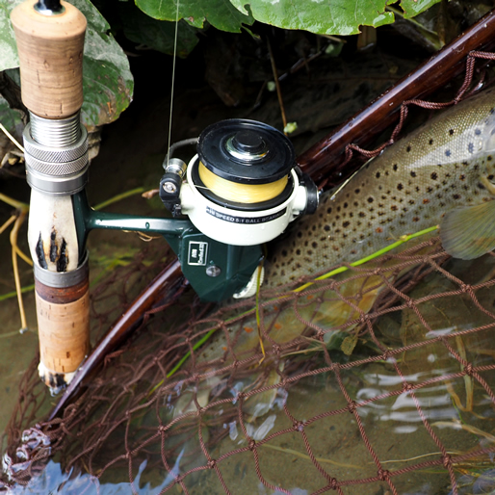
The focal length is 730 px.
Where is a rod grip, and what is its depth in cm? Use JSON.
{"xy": [62, 330], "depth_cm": 37.8}
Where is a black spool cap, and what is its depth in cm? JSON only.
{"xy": [246, 151], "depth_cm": 32.6}
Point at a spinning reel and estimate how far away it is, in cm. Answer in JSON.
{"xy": [234, 204], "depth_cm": 33.1}
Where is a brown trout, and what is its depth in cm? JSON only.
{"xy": [474, 164], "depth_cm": 38.5}
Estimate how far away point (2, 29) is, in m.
0.360
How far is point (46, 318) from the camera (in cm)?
37.4
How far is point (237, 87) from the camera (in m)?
0.536
